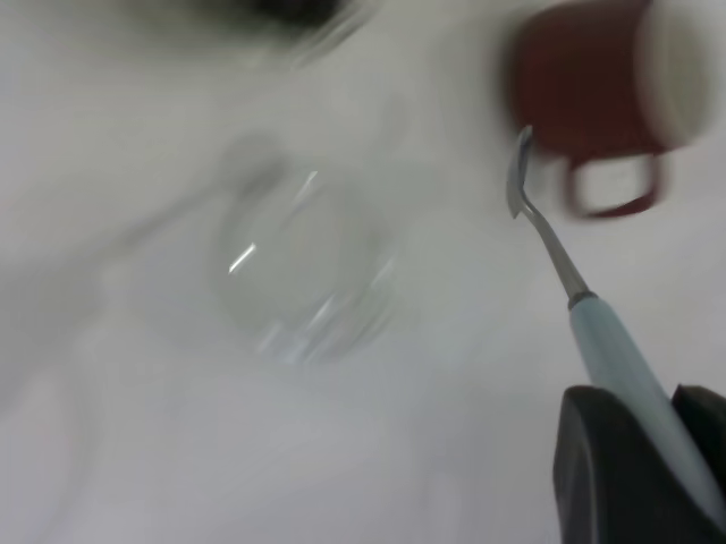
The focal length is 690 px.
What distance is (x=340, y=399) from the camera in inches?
13.49

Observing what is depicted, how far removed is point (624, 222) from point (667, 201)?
64mm

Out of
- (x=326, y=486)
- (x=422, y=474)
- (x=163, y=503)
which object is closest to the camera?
(x=163, y=503)

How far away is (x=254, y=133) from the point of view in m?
0.298

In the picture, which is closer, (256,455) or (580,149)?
(256,455)

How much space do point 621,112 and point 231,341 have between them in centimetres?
21.3

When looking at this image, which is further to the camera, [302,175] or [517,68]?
[517,68]

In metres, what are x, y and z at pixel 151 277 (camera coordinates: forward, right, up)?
(0.273, -0.086, 0.001)

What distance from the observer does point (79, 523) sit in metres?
0.264

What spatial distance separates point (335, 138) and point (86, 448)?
0.170 m

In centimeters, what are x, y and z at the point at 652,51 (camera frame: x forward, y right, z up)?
(34.3, 13.8, 11.2)

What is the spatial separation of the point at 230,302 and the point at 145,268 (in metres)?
0.040

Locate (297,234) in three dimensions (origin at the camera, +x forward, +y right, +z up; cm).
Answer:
(31.5, -3.3, 2.1)

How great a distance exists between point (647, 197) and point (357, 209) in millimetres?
161

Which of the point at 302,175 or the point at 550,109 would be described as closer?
the point at 302,175

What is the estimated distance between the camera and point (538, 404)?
0.454 meters

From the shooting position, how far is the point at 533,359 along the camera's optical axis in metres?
0.446

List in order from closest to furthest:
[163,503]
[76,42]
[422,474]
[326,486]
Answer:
1. [76,42]
2. [163,503]
3. [326,486]
4. [422,474]

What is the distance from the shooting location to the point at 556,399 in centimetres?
46.8

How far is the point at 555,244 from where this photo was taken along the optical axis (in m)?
0.448

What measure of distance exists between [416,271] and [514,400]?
12.4 cm

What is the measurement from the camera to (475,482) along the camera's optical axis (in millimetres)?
419

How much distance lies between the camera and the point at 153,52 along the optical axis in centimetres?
26.6
